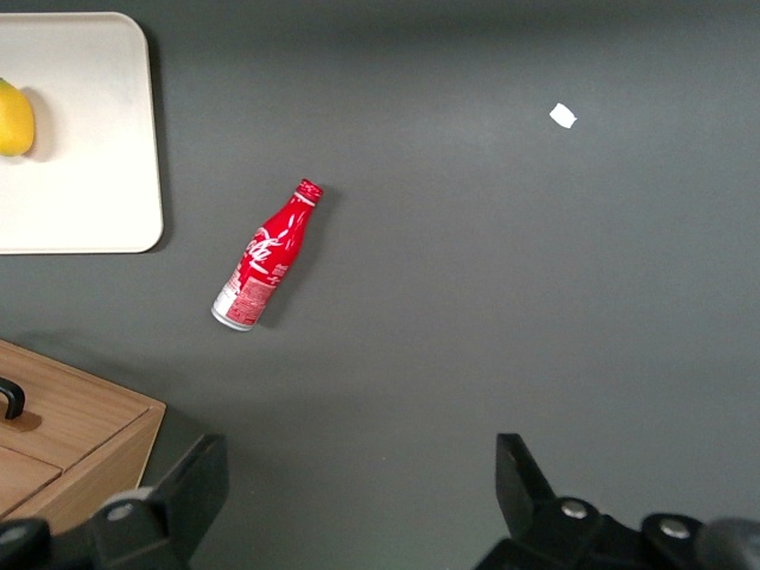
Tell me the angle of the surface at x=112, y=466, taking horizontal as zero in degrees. 89°.
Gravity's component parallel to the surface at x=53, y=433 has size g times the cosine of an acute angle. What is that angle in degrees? 1°.
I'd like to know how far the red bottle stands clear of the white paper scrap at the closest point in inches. 10.9 in.
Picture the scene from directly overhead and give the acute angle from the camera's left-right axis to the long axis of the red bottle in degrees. 56°.
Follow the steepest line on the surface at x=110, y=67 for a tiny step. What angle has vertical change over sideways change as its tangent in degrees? 1°.
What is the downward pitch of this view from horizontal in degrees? 82°.
